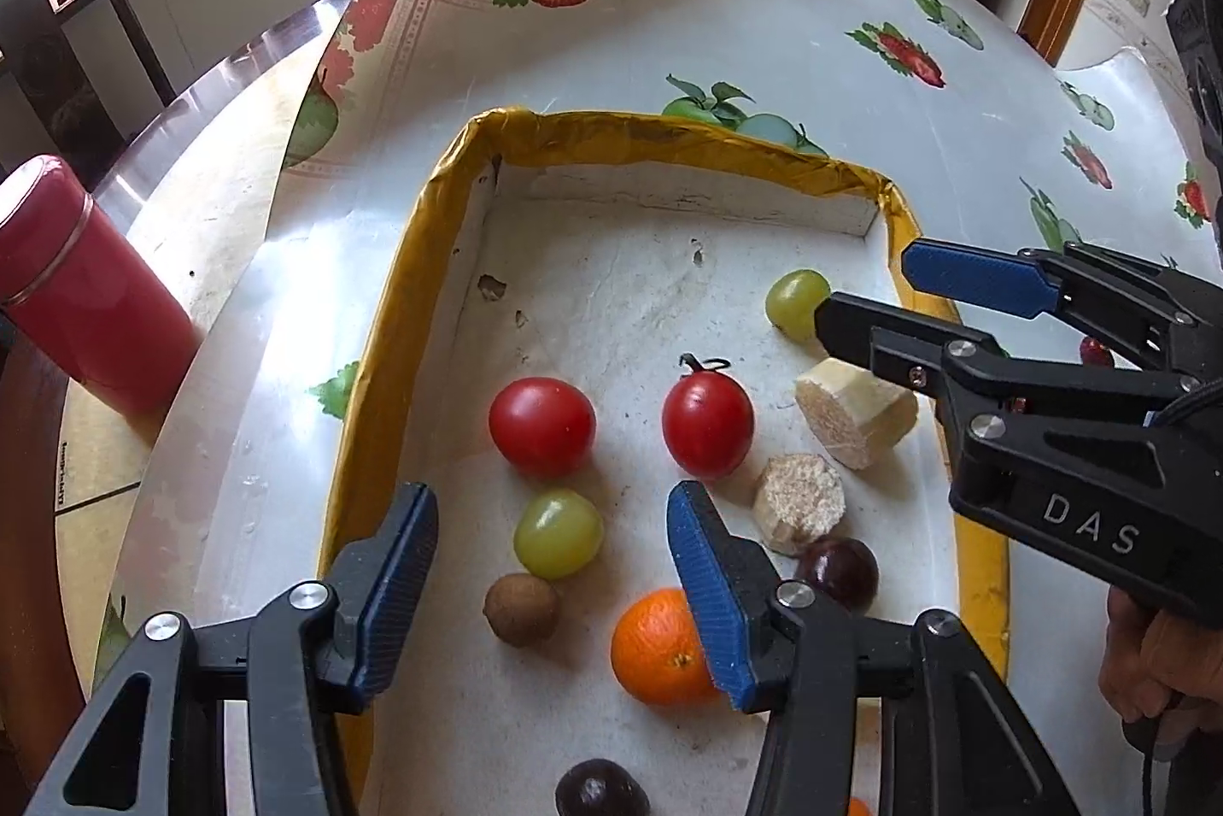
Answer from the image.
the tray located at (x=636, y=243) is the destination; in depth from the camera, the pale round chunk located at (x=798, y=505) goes farther
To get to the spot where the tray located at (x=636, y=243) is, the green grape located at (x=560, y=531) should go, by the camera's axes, 30 mm to the right, 90 mm up and 68 mm forward.
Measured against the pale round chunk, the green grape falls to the left in the image.
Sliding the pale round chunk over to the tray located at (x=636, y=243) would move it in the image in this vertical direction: up.
